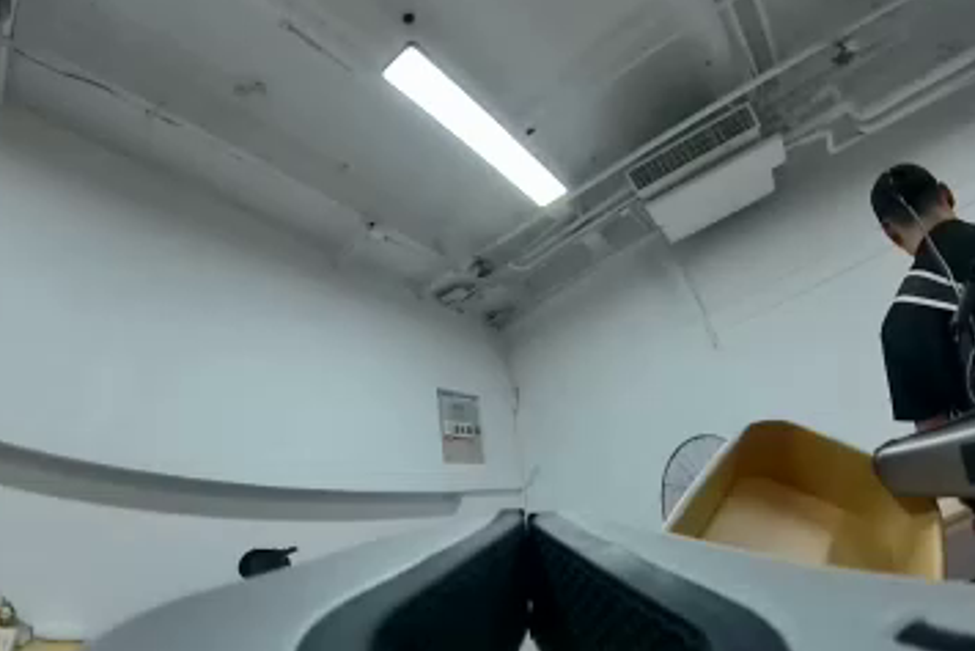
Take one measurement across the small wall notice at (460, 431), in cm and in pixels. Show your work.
True size ≈ 58.0 cm
Opposite edges: (457, 390), (464, 463)
Size in the image = √((464 - 457)² + (463 - 390)²) = 73 px
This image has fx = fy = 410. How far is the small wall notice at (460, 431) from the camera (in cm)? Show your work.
Depth = focal length · true size / size in the image = 410 · 58.0 / 73 = 325.8 cm
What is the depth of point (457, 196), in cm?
291.0
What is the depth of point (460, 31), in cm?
197.8
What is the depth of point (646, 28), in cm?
212.9
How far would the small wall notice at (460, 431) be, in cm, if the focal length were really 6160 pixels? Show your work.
Depth = focal length · true size / size in the image = 6160 · 58.0 / 73 = 4894.2 cm
